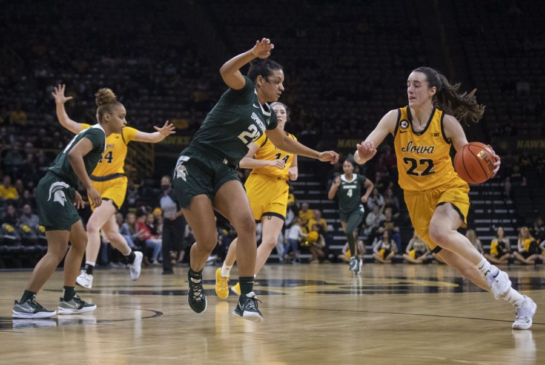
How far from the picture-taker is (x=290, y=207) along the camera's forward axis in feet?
66.2

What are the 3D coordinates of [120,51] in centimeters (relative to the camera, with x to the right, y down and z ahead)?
(-549, -474, 2816)

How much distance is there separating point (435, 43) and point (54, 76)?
13.8m

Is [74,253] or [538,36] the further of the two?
[538,36]

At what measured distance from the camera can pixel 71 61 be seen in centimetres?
2662

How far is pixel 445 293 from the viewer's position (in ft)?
27.1

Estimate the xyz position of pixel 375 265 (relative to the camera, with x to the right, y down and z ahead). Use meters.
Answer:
(2.29, 1.85, 17.36)

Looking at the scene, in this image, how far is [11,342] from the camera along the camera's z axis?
453 cm

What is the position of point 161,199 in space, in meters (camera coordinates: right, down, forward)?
(-2.06, 0.32, 14.47)

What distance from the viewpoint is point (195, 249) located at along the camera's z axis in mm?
5730

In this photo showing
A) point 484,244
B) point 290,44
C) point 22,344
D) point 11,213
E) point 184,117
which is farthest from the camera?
point 290,44

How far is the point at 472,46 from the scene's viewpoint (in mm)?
28984

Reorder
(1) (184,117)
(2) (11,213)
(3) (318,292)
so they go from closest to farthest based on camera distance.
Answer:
1. (3) (318,292)
2. (2) (11,213)
3. (1) (184,117)

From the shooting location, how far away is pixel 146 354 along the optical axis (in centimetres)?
404

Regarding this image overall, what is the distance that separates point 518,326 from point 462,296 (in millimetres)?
2851

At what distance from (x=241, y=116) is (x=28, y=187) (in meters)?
13.3

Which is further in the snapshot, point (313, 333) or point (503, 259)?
point (503, 259)

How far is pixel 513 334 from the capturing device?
484 cm

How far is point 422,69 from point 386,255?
12.9 m

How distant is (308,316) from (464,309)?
1418mm

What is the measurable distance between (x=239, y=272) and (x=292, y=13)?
26.8m

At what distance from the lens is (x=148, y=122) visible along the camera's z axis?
79.3 ft

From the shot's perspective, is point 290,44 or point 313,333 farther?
point 290,44
